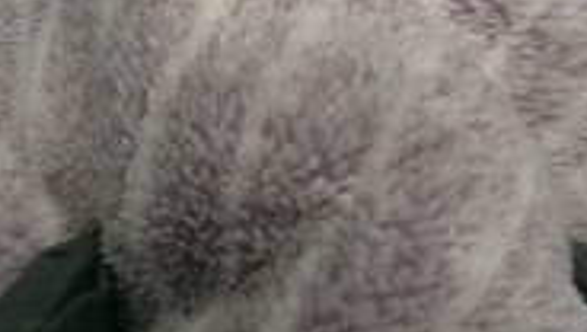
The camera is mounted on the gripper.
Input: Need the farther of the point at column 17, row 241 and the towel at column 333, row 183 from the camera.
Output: point at column 17, row 241
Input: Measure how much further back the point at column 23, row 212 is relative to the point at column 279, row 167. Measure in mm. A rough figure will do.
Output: 22
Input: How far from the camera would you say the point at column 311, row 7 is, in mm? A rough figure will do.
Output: 78
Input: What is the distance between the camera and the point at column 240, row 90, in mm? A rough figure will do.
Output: 75
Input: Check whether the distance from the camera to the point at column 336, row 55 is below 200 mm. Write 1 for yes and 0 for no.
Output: 1
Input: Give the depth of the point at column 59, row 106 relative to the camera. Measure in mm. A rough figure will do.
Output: 94
